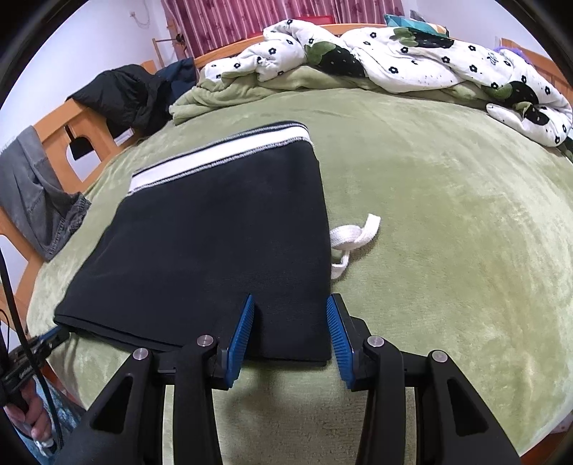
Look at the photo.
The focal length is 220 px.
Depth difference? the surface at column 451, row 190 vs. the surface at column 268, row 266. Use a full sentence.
From the viewpoint, the surface at column 451, row 190 is farther than the surface at column 268, row 266 by approximately 2.3 inches.

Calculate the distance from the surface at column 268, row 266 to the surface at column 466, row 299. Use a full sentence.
The estimated distance from the surface at column 466, row 299 to the surface at column 268, row 266 is 6.1 inches.

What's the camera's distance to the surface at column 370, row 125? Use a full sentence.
The camera sees the surface at column 370, row 125 at a depth of 13.4 inches.

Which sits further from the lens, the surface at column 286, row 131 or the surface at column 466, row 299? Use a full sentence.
In terms of distance to the camera, between the surface at column 466, row 299 and the surface at column 286, row 131 the larger belongs to the surface at column 286, row 131.

